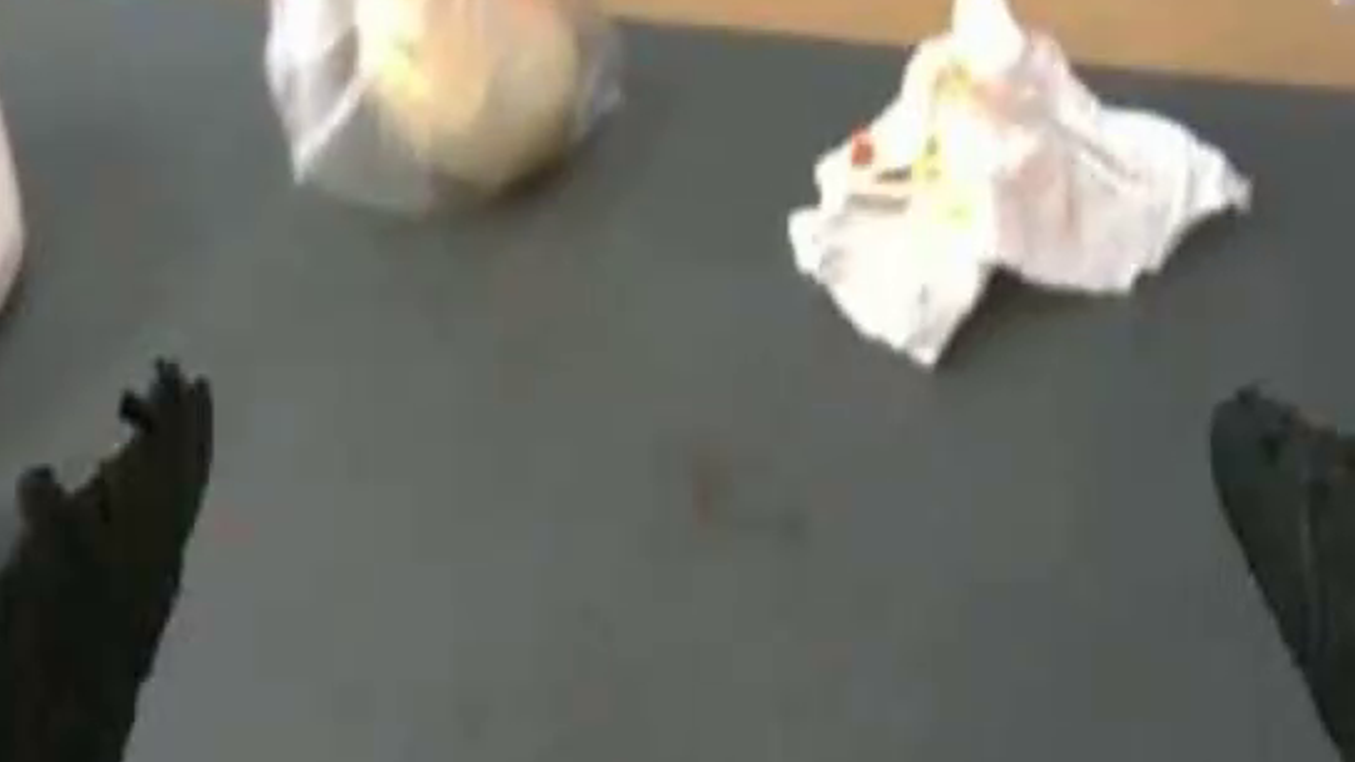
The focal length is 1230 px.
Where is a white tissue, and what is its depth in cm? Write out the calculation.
Position in the image: (1000, 165)
Edge pixels: (896, 349), (1095, 100)
Apparent size = √((1095 − 896)² + (349 − 100)²) = 319 px
Real size ≈ 9.2 cm
Distance from the camera = focal length × real size / apparent size = 1230 × 9.2 / 319 = 35.5 cm
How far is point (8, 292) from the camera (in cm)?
41.9
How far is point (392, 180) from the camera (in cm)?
40.3
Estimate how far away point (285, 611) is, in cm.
31.3
